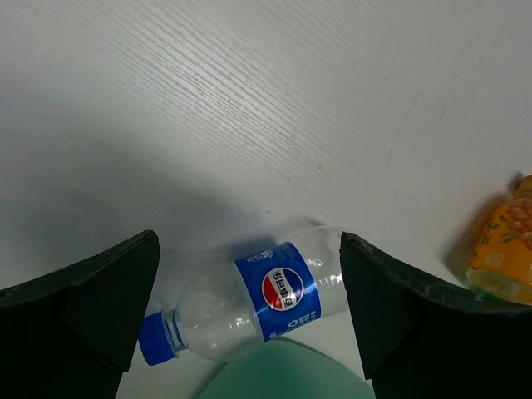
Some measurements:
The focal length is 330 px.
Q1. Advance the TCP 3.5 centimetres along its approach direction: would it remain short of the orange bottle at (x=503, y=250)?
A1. yes

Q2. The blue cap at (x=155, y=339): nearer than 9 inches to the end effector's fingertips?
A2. yes

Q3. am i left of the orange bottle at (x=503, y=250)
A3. yes

